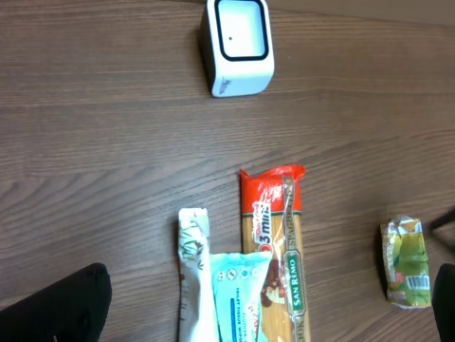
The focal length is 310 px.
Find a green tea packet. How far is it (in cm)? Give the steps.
Location: (405, 256)
Edges: (401, 215), (410, 308)
Size in the image = √((410 − 401)² + (308 − 215)²) = 93 px
Physical size ≈ 13.4 cm
Depth = focal length × physical size ÷ size in the image = 310 × 13.4 ÷ 93 = 44.7 cm
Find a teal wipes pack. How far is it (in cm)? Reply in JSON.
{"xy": [239, 270], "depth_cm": 37.6}
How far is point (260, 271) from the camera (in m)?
0.38
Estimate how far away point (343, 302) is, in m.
0.46
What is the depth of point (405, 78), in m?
0.63
